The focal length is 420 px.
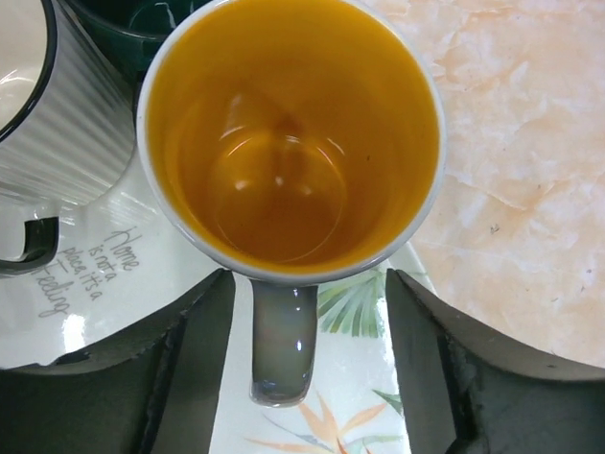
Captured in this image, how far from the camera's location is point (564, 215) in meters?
0.254

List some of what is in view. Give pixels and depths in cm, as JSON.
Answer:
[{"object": "mug", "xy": [289, 140], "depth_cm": 17.9}, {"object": "leafy tray", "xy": [346, 418], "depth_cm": 22.6}]

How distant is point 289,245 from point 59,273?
132mm

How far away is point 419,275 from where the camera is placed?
8.84 inches

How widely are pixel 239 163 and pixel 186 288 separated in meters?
0.085

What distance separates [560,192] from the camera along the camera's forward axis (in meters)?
0.256

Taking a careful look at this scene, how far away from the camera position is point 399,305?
0.126m

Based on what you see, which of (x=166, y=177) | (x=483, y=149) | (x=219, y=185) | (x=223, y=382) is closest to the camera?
(x=166, y=177)

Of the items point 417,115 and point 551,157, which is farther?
point 551,157

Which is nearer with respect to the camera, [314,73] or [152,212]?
[314,73]

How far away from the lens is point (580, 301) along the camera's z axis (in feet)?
0.818

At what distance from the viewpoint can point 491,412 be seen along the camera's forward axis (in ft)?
0.208

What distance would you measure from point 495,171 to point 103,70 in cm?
22.1

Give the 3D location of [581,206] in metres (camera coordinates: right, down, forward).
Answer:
(0.176, -0.013, 0.256)

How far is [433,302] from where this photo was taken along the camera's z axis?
10.8 cm

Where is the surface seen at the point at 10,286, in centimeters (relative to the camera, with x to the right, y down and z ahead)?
(-15.3, 3.1, 21.7)

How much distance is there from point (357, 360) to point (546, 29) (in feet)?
0.803

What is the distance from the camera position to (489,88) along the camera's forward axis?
259 millimetres
